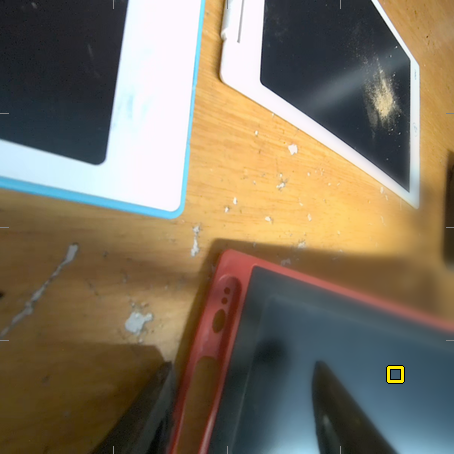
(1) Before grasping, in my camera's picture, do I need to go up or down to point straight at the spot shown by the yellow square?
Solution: Needs to go down.
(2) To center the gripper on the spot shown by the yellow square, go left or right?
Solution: I'm going with right.
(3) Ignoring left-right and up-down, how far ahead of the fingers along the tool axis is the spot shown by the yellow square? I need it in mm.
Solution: About 23 mm, forward only.
